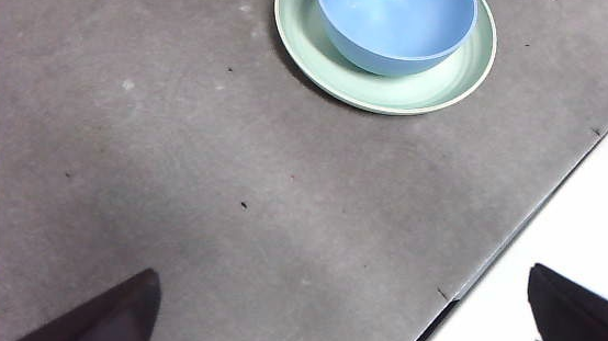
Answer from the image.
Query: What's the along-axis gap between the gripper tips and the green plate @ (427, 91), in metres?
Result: The green plate @ (427, 91): 0.325 metres.
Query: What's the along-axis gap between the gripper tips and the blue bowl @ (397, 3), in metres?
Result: The blue bowl @ (397, 3): 0.389 metres.
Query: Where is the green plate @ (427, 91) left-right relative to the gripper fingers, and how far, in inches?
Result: Maybe 2.8 inches right.
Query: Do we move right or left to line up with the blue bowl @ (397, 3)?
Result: That's right.
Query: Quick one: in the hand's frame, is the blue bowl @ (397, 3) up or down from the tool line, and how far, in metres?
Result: Shift 0.045 metres up.
